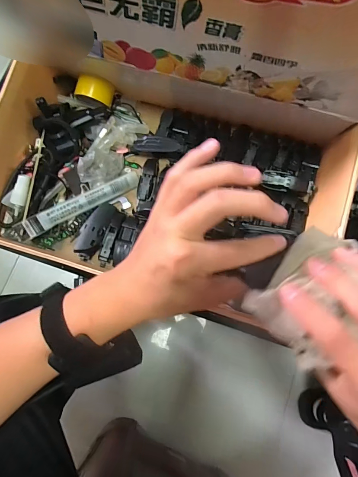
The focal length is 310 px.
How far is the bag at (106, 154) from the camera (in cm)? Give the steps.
Endpoints: (139, 123), (90, 189)
True size ≈ 11.4 cm
Size in the image = √((139 − 90)² + (189 − 123)²) = 82 px
Depth = focal length × true size ÷ size in the image = 310 × 11.4 ÷ 82 = 43.1 cm
